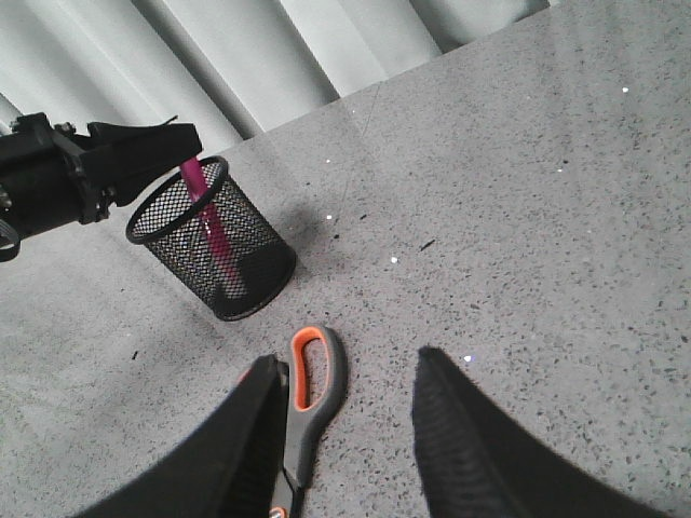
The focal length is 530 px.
How much further from the camera does the surface at (248, 116) appear to be than the bin located at (217, 253)? Round it. Don't use digits. Thirty-one centimetres.
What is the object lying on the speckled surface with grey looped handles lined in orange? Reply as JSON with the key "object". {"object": "scissors"}
Of the surface at (197, 176) and the surface at (63, 359), is the latter farther from the camera? Yes.
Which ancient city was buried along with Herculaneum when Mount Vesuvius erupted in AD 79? Pompeii was buried in that eruption.
Say the depth of the surface at (298, 464). Round it. Don't use digits. Twenty-eight centimetres.
Say whether the pen located at (209, 226) is located less than 54 centimetres from the camera that shot this. Yes.
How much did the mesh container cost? Can't tell from the photo.
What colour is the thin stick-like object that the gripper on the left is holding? It is a dark pink, or magenta, colour.
